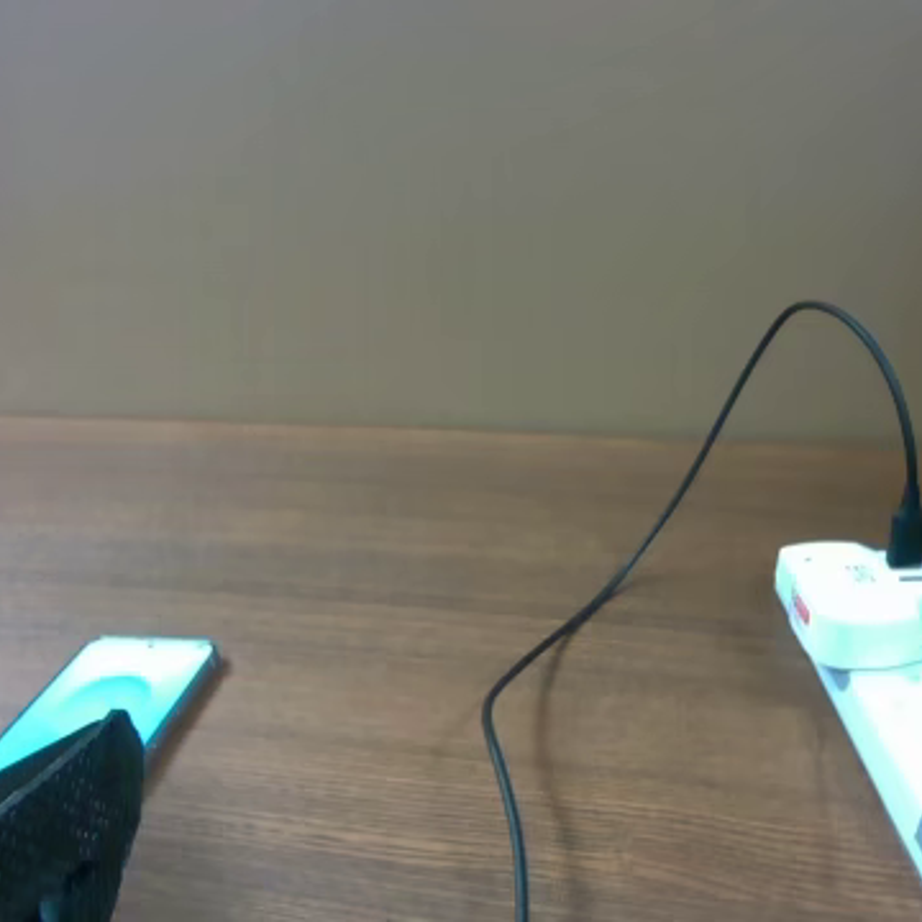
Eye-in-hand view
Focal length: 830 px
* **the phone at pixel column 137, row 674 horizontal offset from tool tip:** 19.0 cm to the left
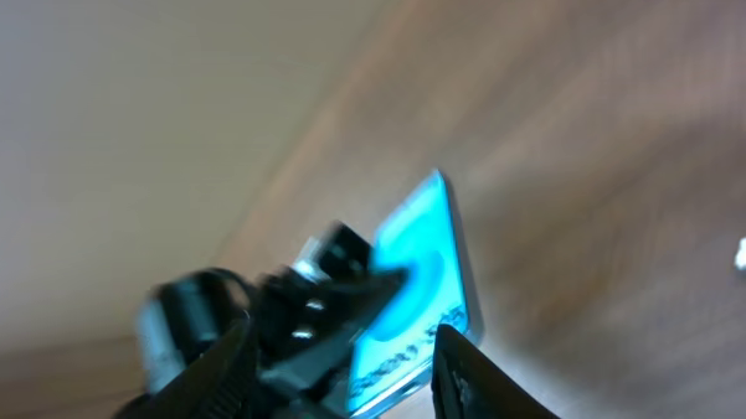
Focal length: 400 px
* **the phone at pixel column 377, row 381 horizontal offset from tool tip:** 1.4 cm to the right
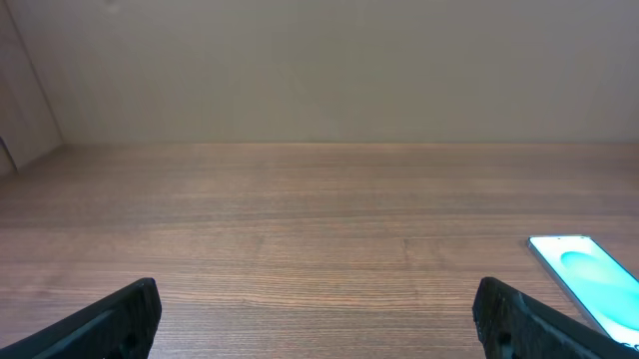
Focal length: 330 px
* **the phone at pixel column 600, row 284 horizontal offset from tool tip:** 27.0 cm to the right
